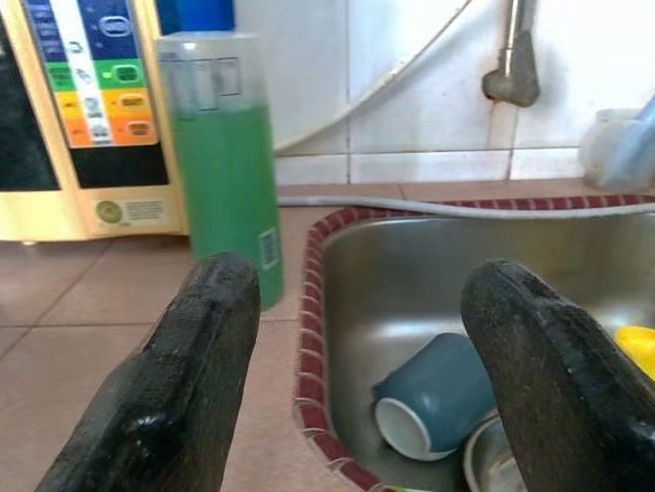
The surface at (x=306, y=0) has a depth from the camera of 438 mm.
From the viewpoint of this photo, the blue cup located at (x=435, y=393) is 349 mm away.
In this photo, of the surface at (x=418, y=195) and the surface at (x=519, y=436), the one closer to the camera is the surface at (x=519, y=436).
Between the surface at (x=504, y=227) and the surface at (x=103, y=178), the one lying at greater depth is the surface at (x=504, y=227).
